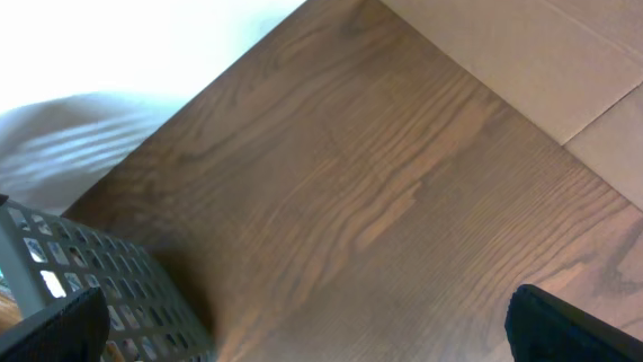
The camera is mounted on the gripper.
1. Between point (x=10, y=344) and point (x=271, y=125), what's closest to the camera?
That would be point (x=10, y=344).
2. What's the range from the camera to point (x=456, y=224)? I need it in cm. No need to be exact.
It's 46 centimeters away.
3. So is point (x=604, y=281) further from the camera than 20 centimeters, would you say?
Yes
